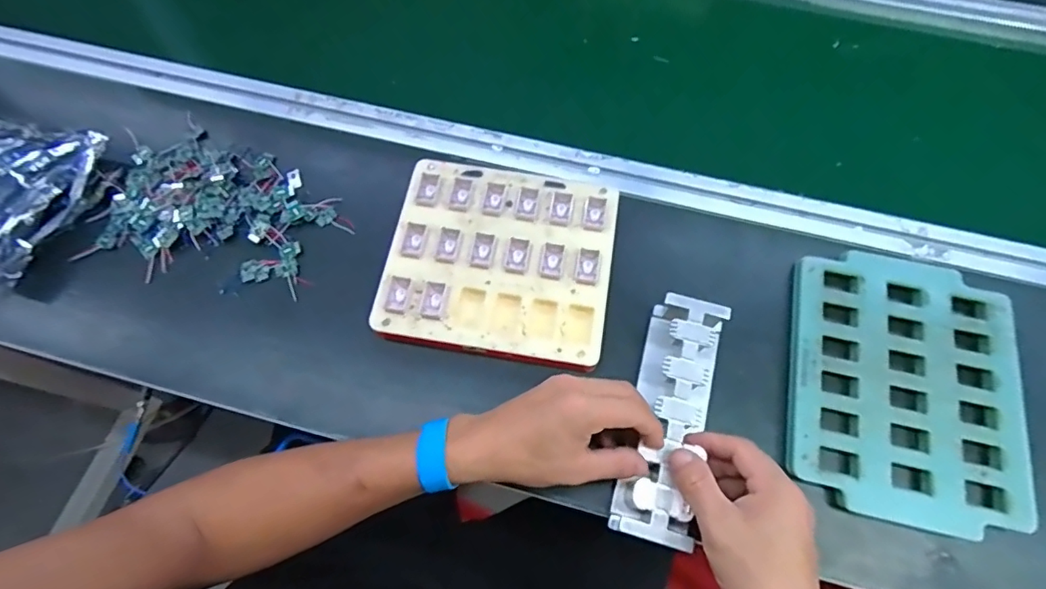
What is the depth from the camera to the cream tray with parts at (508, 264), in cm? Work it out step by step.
Opposite edges: (391, 242), (610, 280)
Physical span parallel to the image plane: about 20.3 cm
Span in pixels = sqrt((610 - 391)^2 + (280 - 242)^2) = 222 px
Focal length: about 520 px
Depth = focal length * physical span / span in pixels = 520 * 20.3 / 222 = 47.5 cm
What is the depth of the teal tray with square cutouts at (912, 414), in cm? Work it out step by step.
Opposite edges: (914, 262), (914, 528)
Physical span parallel to the image plane: about 22.3 cm
Span in pixels = 528 - 262 = 266 px
Depth = focal length * physical span / span in pixels = 520 * 22.3 / 266 = 43.6 cm
